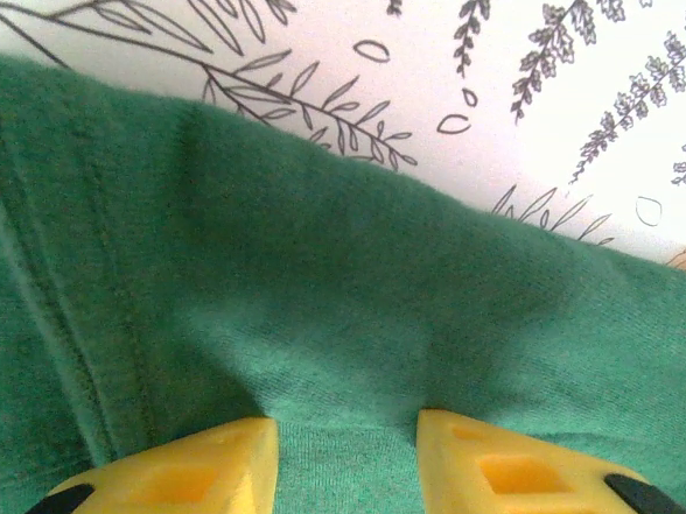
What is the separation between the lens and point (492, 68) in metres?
0.07

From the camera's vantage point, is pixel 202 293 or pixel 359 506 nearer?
pixel 202 293

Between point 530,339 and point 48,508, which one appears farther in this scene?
point 530,339

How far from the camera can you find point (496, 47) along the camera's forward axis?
0.212 feet

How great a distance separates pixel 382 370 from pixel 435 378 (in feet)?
0.04

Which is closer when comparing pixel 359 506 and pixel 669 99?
pixel 669 99

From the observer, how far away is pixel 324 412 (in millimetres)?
83

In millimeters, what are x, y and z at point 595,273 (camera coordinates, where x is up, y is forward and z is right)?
(-3, 84, 47)

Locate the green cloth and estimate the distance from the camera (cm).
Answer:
(347, 300), 7.2 cm

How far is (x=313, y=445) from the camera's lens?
0.09 m

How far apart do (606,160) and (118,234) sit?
0.259ft

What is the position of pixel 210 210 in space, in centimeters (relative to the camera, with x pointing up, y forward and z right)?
(0.6, 6.3, -1.8)

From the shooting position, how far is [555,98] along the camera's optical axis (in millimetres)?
71

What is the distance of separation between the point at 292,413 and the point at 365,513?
40 mm

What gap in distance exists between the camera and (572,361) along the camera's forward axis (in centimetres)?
8.9

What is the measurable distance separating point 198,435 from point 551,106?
7.9cm

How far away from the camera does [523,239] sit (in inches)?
3.07

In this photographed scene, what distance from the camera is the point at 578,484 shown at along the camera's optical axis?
2.42 inches
